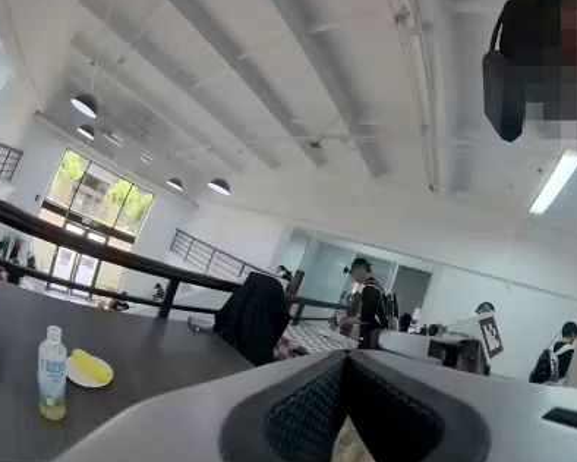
Give me the difference in range between the point at <444, 357> and the point at <226, 405>, the first being farther. (in inches) Round it. Use a full sentence.
Seen from the camera, the point at <444, 357> lies further off than the point at <226, 405> by about 6 inches.

Give me the difference in range between the point at <481, 329> and the point at <415, 402>, the first being farther. (in inches) Round it. Use a full sentence.
Seen from the camera, the point at <481, 329> lies further off than the point at <415, 402> by about 6 inches.

Give me the difference in range between the point at <311, 393> and the point at <236, 429>, the first being farther. (in inches) Round it. Use a full sentence.
Seen from the camera, the point at <311, 393> lies further off than the point at <236, 429> by about 1 inch.

Distance from the point at <236, 429> to the point at <415, 402> (inches)? Round it. Use a full sentence.
The straight-line distance between the point at <415, 402> and the point at <236, 429> is 2 inches.

From this vantage point, how far off is the point at <271, 427> (inches)? Round it. Use a full sentence.
Measured from the camera, the point at <271, 427> is 2 inches away.

Please estimate how far the point at <481, 329> lies from the point at <311, 393>. (in inches) Round it. Use a full sentence.
From the point at <481, 329> to the point at <311, 393> it is 11 inches.

